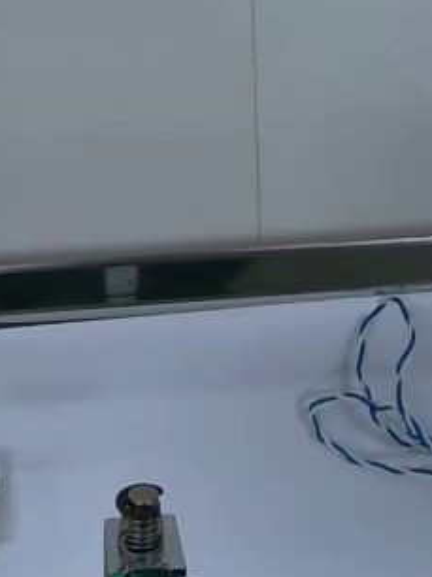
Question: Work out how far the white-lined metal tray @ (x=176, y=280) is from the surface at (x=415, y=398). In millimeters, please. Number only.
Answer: 91

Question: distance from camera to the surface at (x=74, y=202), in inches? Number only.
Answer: 7.5

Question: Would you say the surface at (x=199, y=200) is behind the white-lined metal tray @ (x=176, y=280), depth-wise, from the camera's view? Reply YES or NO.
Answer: YES

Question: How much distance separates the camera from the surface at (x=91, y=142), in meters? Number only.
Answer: 0.187

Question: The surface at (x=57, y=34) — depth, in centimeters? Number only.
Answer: 17.9

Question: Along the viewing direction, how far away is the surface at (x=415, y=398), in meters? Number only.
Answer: 0.221

